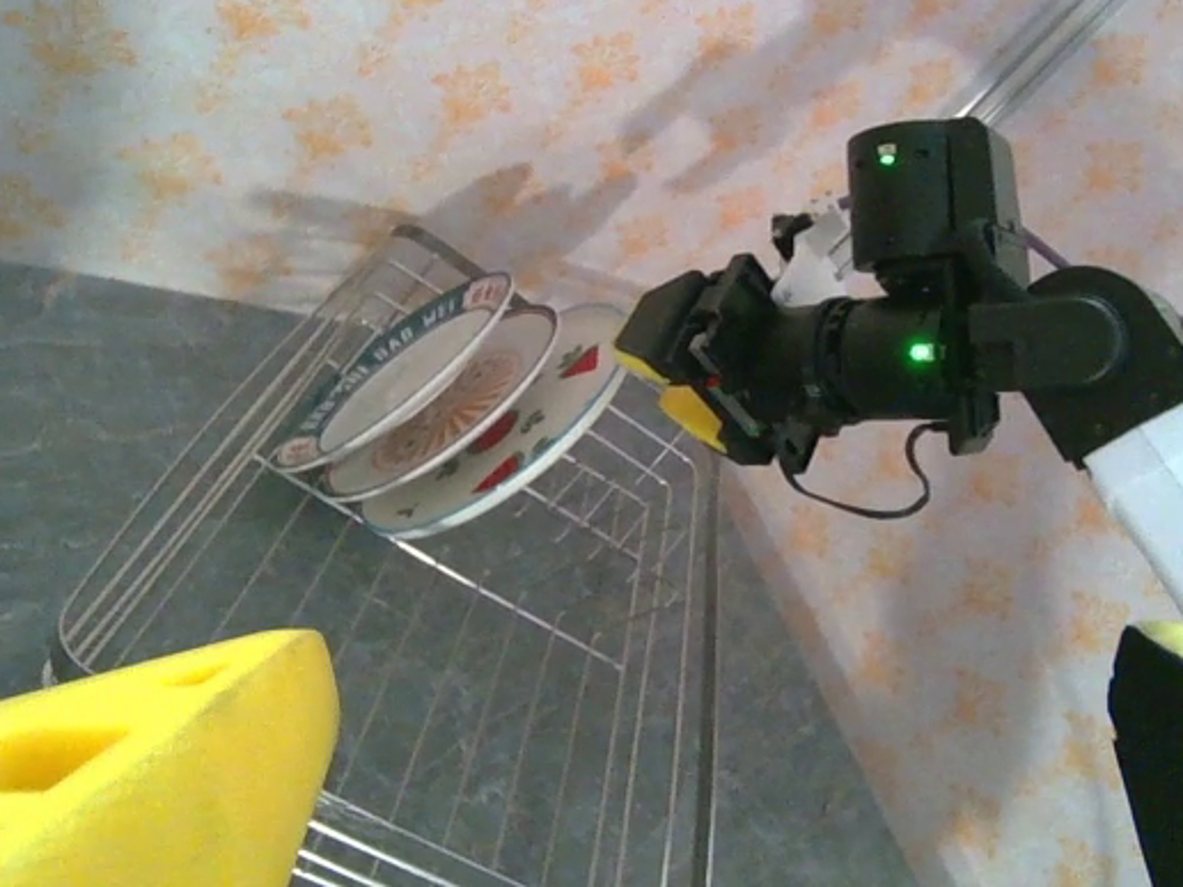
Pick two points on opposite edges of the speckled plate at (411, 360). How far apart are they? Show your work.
Real size ≈ 17.0 cm
Edge pixels: (300, 471), (497, 275)
Size in the image = √((497 − 300)² + (471 − 275)²) = 278 px
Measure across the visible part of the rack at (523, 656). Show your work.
Real size ≈ 41.4 cm
Edge pixels: (212, 418), (709, 835)
Size in the image = √((709 − 212)² + (835 − 418)²) = 649 px
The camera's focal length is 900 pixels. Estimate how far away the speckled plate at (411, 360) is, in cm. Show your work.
Distance from the camera = focal length × real size / size in the image = 900 × 17.0 / 278 = 55.0 cm
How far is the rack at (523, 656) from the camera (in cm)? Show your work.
Distance from the camera = focal length × real size / size in the image = 900 × 41.4 / 649 = 57.4 cm
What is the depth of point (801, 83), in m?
0.728
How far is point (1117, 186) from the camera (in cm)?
74.9
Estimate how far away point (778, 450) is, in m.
0.451
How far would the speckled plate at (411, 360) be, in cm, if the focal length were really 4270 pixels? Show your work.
Distance from the camera = focal length × real size / size in the image = 4270 × 17.0 / 278 = 261.1 cm
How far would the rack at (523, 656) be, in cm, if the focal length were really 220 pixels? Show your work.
Distance from the camera = focal length × real size / size in the image = 220 × 41.4 / 649 = 14.0 cm
